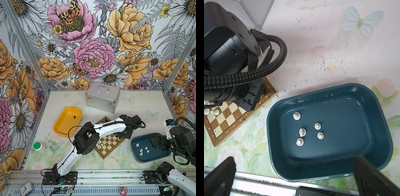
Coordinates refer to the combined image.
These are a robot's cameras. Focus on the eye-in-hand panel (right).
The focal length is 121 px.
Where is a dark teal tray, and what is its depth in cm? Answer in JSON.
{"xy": [349, 114], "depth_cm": 30.8}
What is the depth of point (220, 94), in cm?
18.8
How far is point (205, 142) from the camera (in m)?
0.386
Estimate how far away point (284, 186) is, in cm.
31.0
